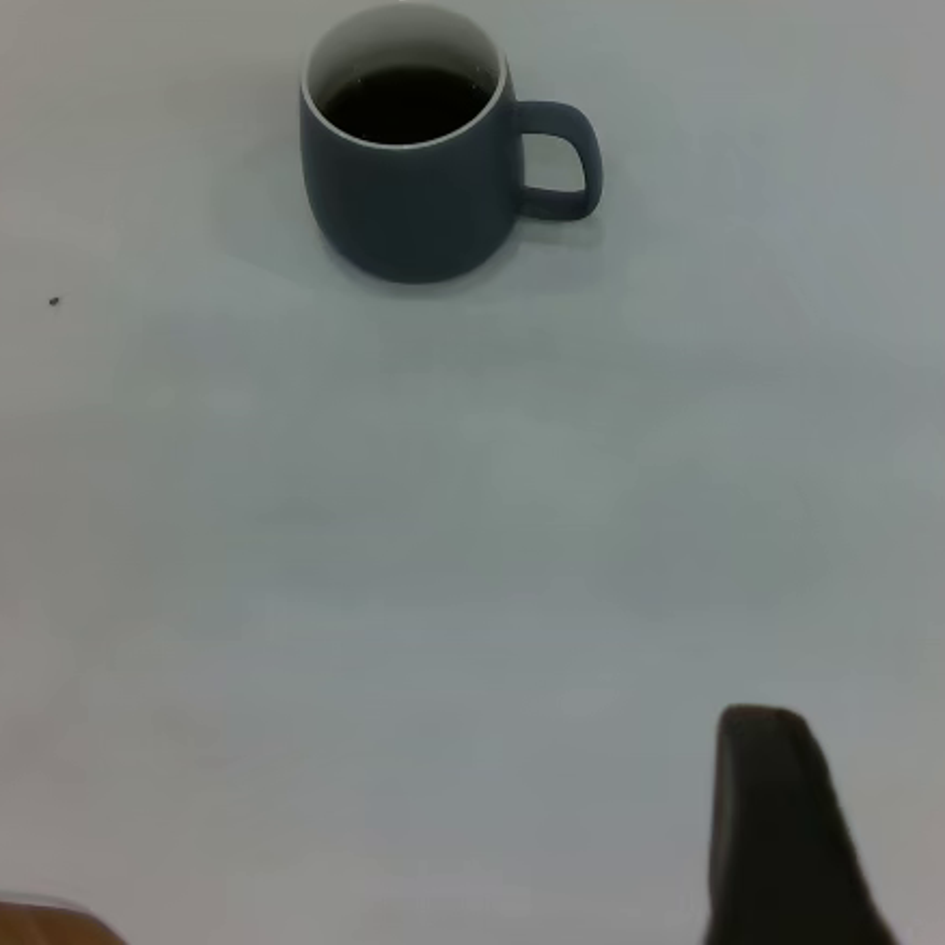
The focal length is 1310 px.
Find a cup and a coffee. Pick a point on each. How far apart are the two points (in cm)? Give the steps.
Cup: at (419, 210), depth: about 54.0 cm
Coffee: at (395, 104), depth: about 58.6 cm
Difference in the image plane: about 5.7 cm
Depth difference = 58.6 - 54.0 = 4.6 cm
Total distance = sqrt(difference in the image plane^2 + depth difference^2) = sqrt(5.7^2 + 4.6^2) = 7.3 cm
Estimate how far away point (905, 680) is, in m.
0.489
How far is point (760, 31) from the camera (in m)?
0.658
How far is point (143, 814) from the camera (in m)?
0.466
